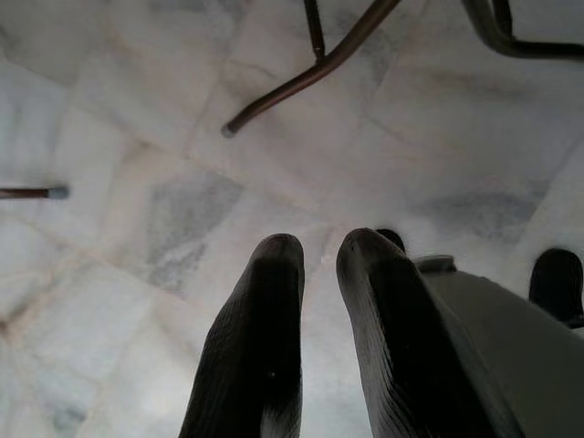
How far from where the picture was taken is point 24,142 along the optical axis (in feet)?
2.68

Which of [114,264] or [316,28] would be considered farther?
[114,264]

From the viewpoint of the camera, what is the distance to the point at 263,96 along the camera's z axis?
2.185ft

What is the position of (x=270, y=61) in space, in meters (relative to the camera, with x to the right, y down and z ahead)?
(-0.045, -0.280, 0.664)

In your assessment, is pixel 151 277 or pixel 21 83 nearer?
pixel 151 277

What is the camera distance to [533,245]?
0.60m

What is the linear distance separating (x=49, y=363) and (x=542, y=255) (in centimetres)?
94.7

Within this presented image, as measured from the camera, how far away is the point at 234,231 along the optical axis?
2.232 feet

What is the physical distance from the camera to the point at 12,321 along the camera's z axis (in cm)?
77.1

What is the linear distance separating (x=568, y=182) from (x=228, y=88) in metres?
0.60

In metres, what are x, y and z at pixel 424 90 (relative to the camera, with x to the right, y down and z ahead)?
(0.219, -0.214, 0.623)

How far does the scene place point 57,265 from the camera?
0.75m

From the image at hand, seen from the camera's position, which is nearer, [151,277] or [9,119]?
[151,277]

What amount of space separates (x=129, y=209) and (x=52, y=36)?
48.5cm

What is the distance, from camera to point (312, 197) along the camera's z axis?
65.6 cm

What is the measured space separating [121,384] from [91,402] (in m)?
0.08

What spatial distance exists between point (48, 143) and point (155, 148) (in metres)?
0.28

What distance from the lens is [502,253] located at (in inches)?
23.78

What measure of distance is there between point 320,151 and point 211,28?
1.073 ft

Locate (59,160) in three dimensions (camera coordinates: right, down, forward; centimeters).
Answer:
(-50.2, -12.1, 78.2)

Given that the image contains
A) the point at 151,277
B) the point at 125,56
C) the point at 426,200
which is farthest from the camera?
the point at 125,56

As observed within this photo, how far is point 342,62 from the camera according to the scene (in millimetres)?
642

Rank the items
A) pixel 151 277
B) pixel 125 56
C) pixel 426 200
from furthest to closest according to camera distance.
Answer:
pixel 125 56 > pixel 151 277 > pixel 426 200
